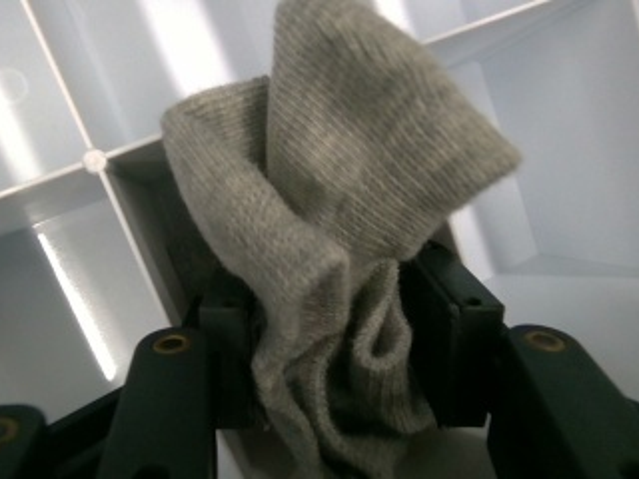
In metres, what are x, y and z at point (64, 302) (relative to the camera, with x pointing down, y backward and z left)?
(0.019, -0.124, 0.076)

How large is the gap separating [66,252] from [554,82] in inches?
5.97

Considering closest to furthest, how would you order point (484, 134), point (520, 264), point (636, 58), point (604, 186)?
1. point (484, 134)
2. point (636, 58)
3. point (604, 186)
4. point (520, 264)

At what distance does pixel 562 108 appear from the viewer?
13.1 cm

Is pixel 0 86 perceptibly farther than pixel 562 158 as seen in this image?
No

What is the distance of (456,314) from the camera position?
0.234 feet

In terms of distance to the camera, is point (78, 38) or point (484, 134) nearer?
point (484, 134)

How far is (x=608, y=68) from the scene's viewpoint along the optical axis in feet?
0.376

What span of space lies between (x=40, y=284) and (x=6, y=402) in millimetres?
37

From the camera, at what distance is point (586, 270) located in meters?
0.142

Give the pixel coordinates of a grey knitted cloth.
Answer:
(372, 150)

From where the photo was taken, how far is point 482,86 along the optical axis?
15.4cm

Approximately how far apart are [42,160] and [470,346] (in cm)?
12.2

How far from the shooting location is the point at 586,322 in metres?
0.114

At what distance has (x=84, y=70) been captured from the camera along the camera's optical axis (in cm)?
12.2

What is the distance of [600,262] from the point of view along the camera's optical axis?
14.1cm

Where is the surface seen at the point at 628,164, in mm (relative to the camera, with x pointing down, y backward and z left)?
(-20, -120, -82)

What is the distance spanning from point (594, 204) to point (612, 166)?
0.57 inches
